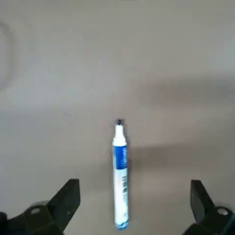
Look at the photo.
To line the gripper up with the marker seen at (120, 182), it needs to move 2.5 cm left.
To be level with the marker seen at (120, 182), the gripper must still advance 7.5 cm.
